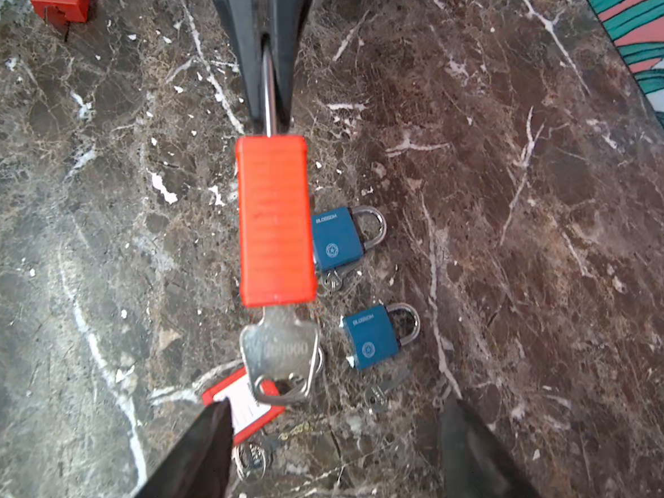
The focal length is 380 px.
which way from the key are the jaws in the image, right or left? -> Right.
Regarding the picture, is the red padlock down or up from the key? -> Up.
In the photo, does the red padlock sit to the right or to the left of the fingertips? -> Left.
